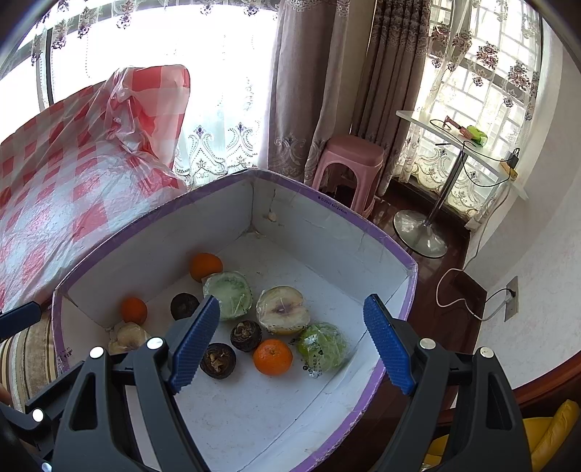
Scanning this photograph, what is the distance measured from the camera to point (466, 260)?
1.040 meters

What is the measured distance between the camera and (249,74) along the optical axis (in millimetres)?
779

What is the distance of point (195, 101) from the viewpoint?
78.8cm

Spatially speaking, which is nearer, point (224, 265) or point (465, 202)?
point (224, 265)

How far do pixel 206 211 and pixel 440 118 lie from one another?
1.661 meters

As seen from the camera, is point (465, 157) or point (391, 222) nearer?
point (465, 157)

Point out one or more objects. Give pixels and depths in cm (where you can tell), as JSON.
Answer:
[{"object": "small white pedestal table", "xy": [454, 142], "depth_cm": 64.8}, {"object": "red-and-white checked plastic cloth", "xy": [55, 189]}, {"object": "pink stool", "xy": [349, 160], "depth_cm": 95.4}]

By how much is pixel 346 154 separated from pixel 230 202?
815 millimetres

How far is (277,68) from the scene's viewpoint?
74.6 centimetres

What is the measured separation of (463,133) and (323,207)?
3.931ft

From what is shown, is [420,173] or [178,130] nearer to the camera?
[178,130]

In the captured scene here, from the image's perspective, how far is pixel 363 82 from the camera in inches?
41.09

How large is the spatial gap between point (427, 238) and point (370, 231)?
1282mm

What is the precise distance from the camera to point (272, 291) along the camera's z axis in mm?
258

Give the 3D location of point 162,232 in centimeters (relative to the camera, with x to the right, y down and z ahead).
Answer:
(-15.1, -1.0, 22.9)

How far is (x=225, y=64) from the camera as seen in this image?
680 mm

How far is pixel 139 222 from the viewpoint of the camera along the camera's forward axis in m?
0.199

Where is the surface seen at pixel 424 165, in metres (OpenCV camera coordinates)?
(0.972, -0.552, 1.365)
